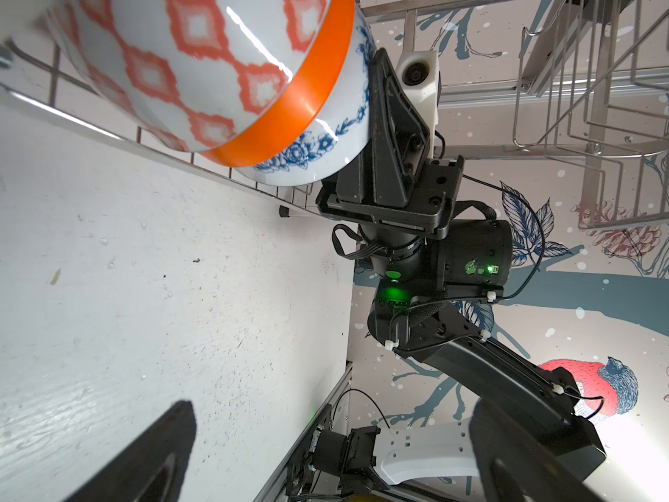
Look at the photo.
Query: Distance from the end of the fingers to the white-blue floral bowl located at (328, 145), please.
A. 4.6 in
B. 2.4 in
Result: A.
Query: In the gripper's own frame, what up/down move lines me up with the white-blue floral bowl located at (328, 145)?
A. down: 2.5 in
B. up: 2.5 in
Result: B.
